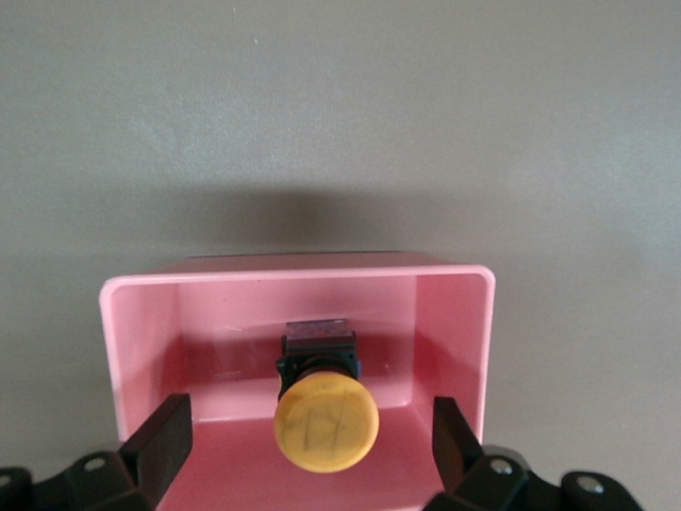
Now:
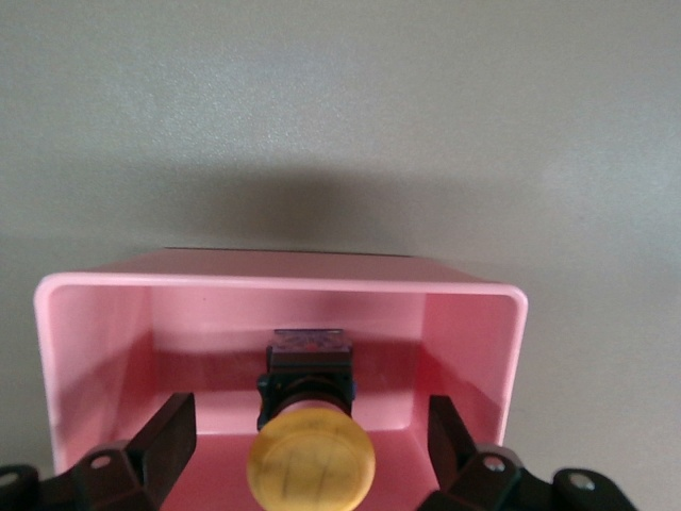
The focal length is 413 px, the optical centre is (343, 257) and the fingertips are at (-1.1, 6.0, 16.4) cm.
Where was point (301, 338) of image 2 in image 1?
[310, 327]
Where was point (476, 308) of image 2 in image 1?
[455, 289]
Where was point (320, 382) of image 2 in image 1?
[329, 359]
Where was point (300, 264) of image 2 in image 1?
[306, 261]
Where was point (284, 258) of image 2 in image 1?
[292, 257]
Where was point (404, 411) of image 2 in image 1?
[405, 389]
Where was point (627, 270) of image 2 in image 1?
[593, 252]
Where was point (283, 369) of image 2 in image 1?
[297, 352]
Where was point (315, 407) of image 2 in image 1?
[326, 374]
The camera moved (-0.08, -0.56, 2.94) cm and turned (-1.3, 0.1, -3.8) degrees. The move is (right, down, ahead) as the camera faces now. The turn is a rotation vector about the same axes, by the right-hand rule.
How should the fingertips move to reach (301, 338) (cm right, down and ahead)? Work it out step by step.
In image 1: (310, 327)
Lens distortion: small
Without the rotation = (310, 327) rotated by (1.3, -0.1, 3.8) degrees = (305, 315)
Disparity in y = 315 - 338 = -23 px
Pixels from centre = 315 - 257 = 58 px
Depth = (focal length * move down - pixels from centre * move ahead) / disparity = (413 * (-0.56) - 58 * 2.94) / (-23) = (-231.28 - 170.52) / (-23) = -401.8 / (-23) = 17.5 cm
Right of the camera = (x - centre x) * depth / focal length = (301 - 343) * 17.5 / 413 = -1.8 cm
Down from the camera = (y - centre y) * depth / focal length = (338 - 257) * 17.5 / 413 = 3.4 cm
From the fingertips = (right, down, depth) - fingertips = (-1.8, 3.4, 17.5) - (-1.1, 6.0, 16.4) = (-0.7, -2.6, 1.1) cm
Would the fingertips close on that exact spot? no
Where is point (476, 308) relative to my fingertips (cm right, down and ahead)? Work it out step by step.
In image 1: (455, 289)
Lens distortion: small
Without the rotation = (455, 289) rotated by (1.3, -0.1, 3.8) degrees = (452, 287)
Disparity in x = 452 - 476 = -24 px
Pixels from centre = 452 - 343 = 109 px
Depth = (focal length * move right - pixels from centre * move ahead) / disparity = (413 * (-0.08) - 109 * 2.94) / (-24) = (-33.04 - 320.46) / (-24) = -353.5 / (-24) = 14.7 cm
Right of the camera = (x - centre x) * depth / focal length = (476 - 343) * 14.7 / 413 = 4.7 cm
Down from the camera = (y - centre y) * depth / focal length = (308 - 257) * 14.7 / 413 = 1.8 cm
From the fingertips = (right, down, depth) - fingertips = (4.7, 1.8, 14.7) - (-1.1, 6.0, 16.4) = (5.8, -4.2, -1.7) cm
Would the fingertips close on that exact spot? no
